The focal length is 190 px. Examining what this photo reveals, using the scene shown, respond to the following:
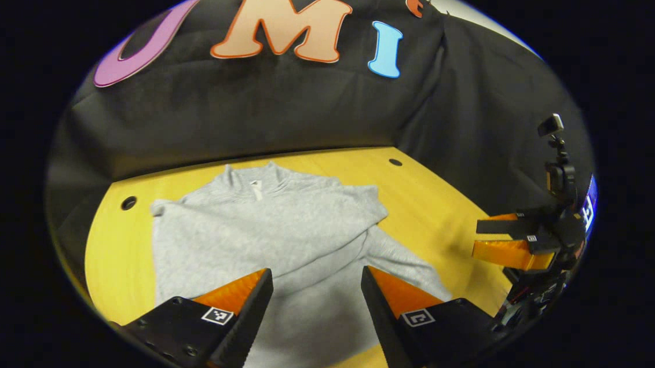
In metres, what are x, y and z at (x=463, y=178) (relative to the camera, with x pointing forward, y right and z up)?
(0.629, 0.573, 0.036)

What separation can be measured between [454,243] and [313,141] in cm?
50.4

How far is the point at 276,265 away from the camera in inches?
8.15

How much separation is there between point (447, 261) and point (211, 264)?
0.409 m

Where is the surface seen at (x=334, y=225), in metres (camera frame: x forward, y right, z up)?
(0.319, 0.013, -0.083)

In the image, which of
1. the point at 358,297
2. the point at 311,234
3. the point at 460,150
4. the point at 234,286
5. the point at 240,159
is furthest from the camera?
the point at 460,150

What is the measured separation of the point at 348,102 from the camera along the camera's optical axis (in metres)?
0.520

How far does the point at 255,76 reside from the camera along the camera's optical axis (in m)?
0.343

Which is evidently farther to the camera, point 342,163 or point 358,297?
point 342,163

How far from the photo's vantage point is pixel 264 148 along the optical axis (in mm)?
501

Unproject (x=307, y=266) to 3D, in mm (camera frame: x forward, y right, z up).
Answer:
(216, -25, -120)

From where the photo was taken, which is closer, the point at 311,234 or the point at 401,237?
the point at 311,234

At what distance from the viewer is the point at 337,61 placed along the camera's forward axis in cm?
40.4

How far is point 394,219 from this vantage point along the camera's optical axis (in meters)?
0.373

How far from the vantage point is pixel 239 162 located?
0.484m

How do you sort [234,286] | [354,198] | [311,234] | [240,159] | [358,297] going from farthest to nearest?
[240,159] > [354,198] > [311,234] > [358,297] > [234,286]

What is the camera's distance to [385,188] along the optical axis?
0.483 m

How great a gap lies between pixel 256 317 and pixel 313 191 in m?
0.348

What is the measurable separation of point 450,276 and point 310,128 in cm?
54.7

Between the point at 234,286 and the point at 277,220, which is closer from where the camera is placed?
the point at 234,286

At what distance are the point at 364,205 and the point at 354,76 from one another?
421 mm

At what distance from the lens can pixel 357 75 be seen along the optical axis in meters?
0.461

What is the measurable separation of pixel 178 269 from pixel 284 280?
6.22 inches
